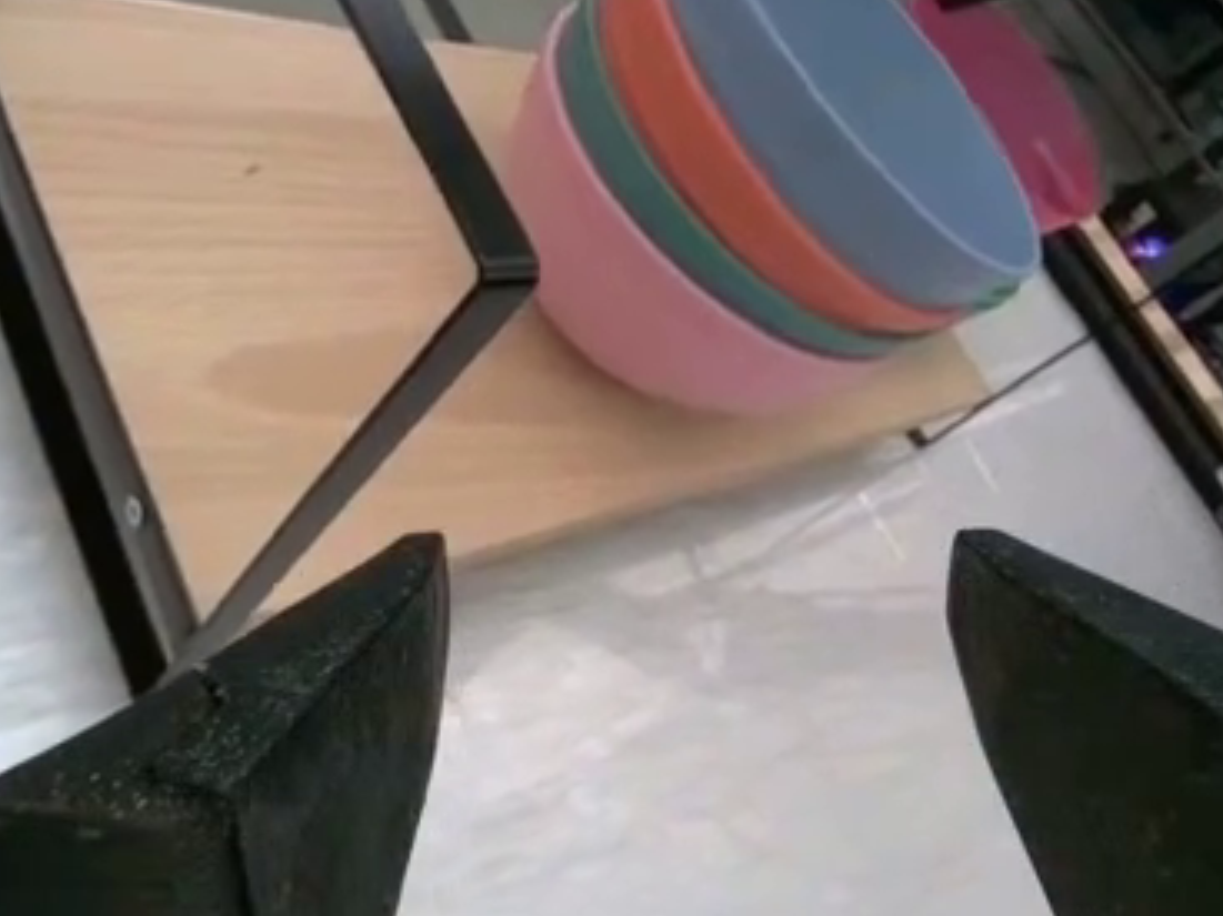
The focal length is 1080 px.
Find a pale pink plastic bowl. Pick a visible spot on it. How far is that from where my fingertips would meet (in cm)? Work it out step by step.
Where the fingertips would meet: pixel (704, 581), depth ≈ 11.0 cm
Pale pink plastic bowl: pixel (618, 298), depth ≈ 30.4 cm
Ahead = object depth - fingertip depth = 30.4 - 11.0 = 19.4 cm
Right of the fingertips ≈ -0.6 cm
Down from the fingertips ≈ -4.6 cm
Total distance = sqrt(ahead^2 + right^2 + down^2) = sqrt(19.4^2 + (-0.6)^2 + (-4.6)^2) = 19.9 cm
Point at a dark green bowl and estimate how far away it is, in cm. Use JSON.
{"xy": [664, 218], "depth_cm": 27.9}
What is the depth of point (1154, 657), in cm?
7.5
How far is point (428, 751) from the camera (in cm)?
9.5
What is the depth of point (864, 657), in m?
0.428
